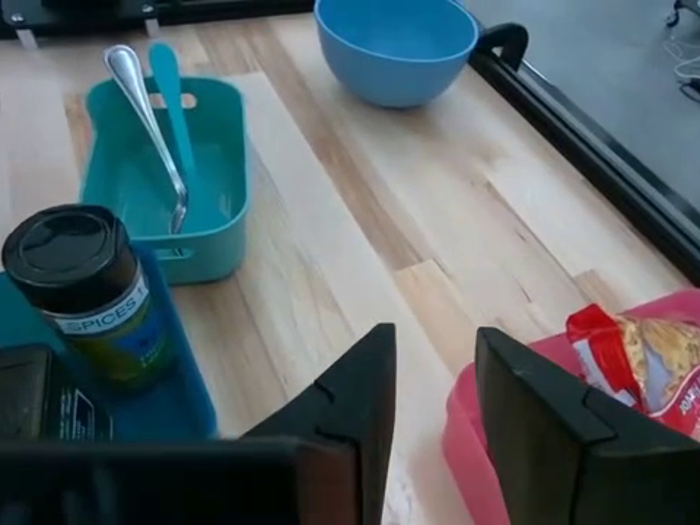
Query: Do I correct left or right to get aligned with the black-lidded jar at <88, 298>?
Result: left
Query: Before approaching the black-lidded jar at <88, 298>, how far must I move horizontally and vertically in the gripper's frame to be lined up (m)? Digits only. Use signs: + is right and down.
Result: (-0.135, 0.025)
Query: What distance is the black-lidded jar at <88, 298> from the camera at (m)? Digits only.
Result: 0.191
